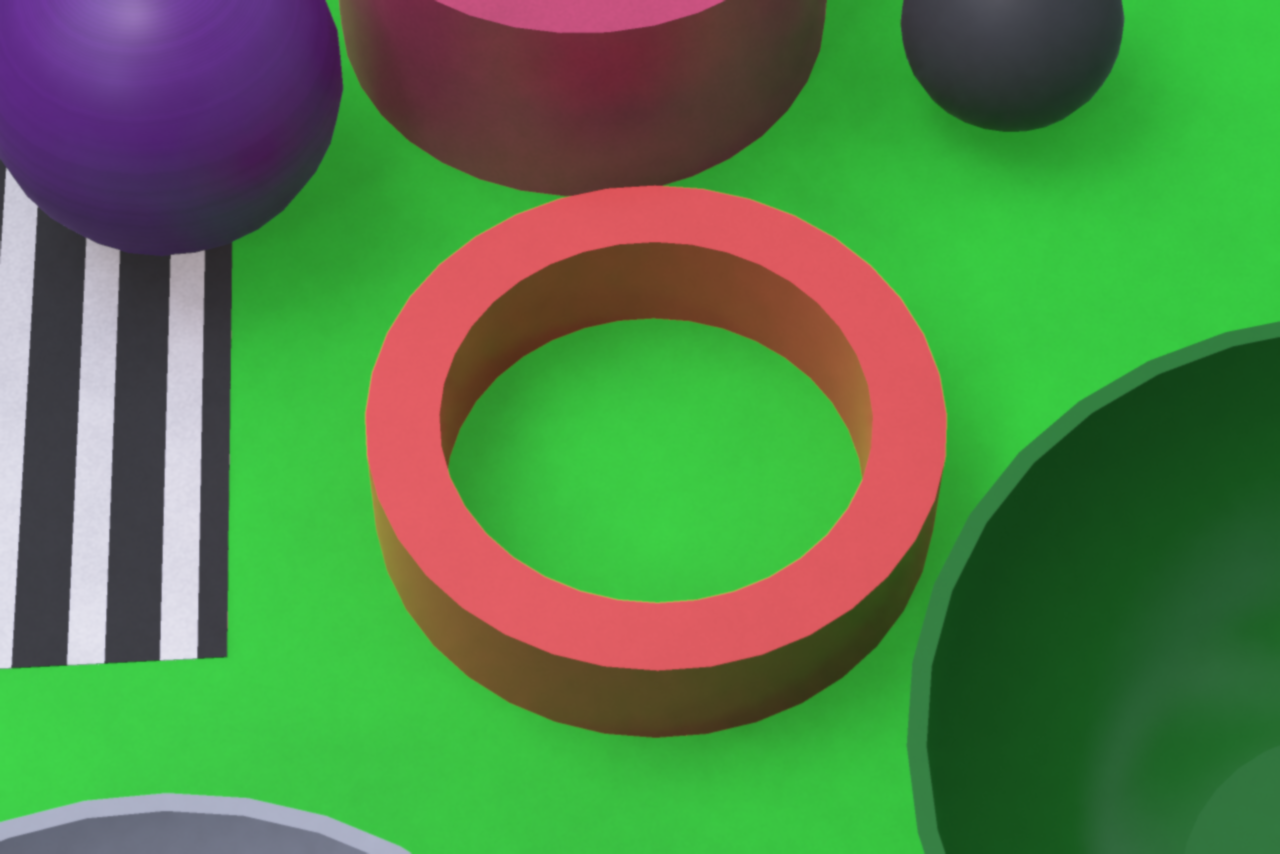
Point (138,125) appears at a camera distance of 535 mm.
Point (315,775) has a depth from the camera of 524 mm.
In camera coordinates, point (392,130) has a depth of 602 mm.
